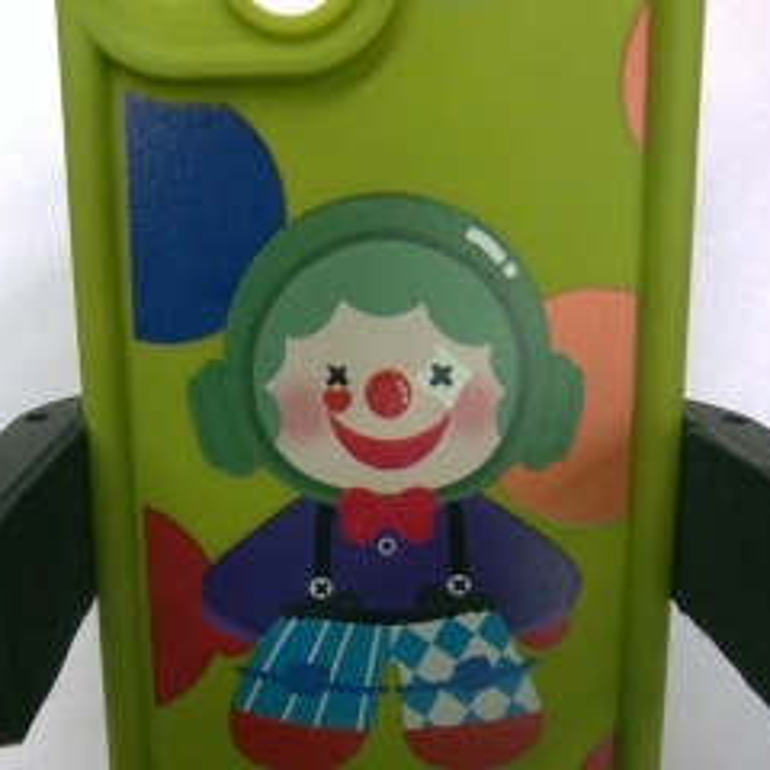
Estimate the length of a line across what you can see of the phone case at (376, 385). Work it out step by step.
Actual size ≈ 6.9 cm
Opposite edges: (85, 385), (678, 385)
Size in the image = 678 − 85 = 593 px
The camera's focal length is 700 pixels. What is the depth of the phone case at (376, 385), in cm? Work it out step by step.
Distance = focal length × actual size ÷ size in the image = 700 × 6.9 ÷ 593 = 8.1 cm
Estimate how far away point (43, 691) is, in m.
0.071
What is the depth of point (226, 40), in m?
0.076
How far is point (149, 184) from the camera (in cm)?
7.9
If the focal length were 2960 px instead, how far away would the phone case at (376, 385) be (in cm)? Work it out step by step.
Distance = focal length × actual size ÷ size in the image = 2960 × 6.9 ÷ 593 = 34.4 cm
